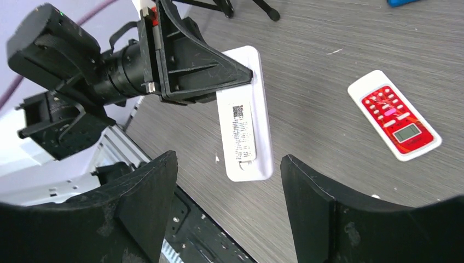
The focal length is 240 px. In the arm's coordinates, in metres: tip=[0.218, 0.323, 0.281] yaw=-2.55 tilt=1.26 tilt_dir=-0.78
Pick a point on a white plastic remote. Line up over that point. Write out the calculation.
White plastic remote: at (411, 138)
Going straight down, the gripper lands at: (325, 190)
Error right in the picture ≈ 0.120 m
Error up in the picture ≈ 0.059 m
Picture right, in the arm's axes = (cos(yaw), sin(yaw)) = (cos(-2.55), sin(-2.55)) = (-0.830, -0.558)
Picture up, in the arm's axes = (-sin(yaw), cos(yaw)) = (0.558, -0.830)
Move = error right · picture right + error up · picture up = 0.120 · (-0.830, -0.558) + 0.059 · (0.558, -0.830) = (-0.067, -0.116) m
Target = tip + move = (0.218, 0.323) + (-0.067, -0.116) = (0.151, 0.207) m
Length of the move = √((-0.067)² + (-0.116)²) = 0.134 m
Already lined up (within 0.02 m)? 0.134 ≥ 0.02, so no
